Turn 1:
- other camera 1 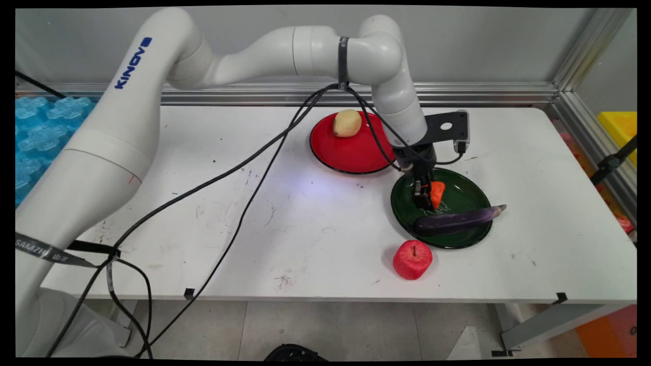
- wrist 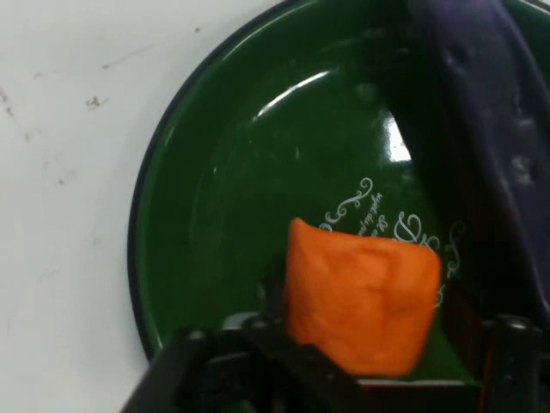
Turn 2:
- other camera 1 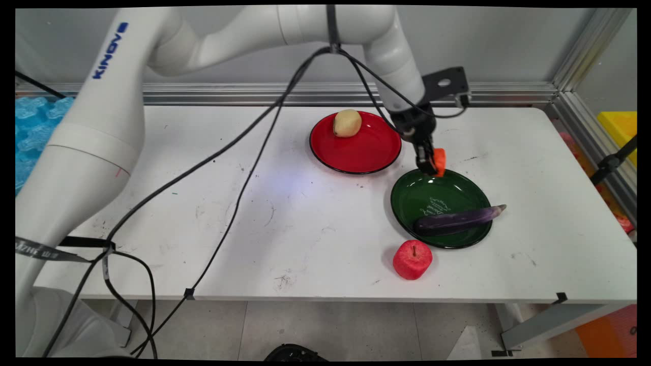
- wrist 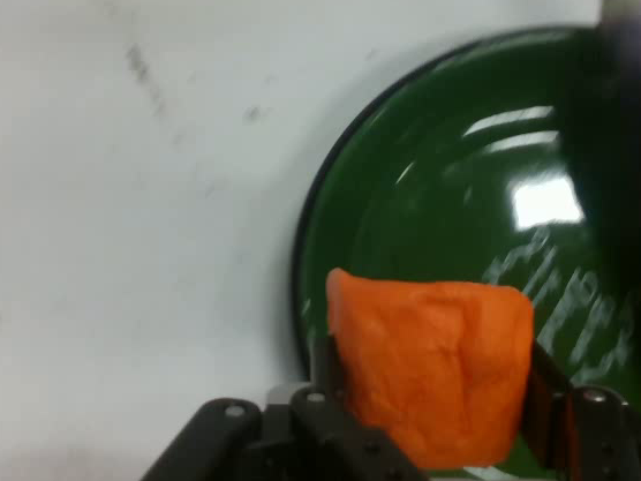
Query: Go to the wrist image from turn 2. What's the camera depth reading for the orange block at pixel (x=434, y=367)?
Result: 15.5 cm
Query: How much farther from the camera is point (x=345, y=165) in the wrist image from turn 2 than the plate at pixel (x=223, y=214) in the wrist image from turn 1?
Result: 5.5 cm
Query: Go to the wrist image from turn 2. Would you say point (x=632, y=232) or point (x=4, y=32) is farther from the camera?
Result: Point (x=4, y=32)
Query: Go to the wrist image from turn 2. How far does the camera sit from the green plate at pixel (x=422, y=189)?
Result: 30.6 cm
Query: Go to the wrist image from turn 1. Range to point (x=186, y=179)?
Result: 22.7 cm
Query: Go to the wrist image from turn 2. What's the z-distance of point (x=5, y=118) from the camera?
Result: 33.2 cm
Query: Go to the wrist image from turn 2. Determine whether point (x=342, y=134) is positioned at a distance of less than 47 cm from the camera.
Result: Yes
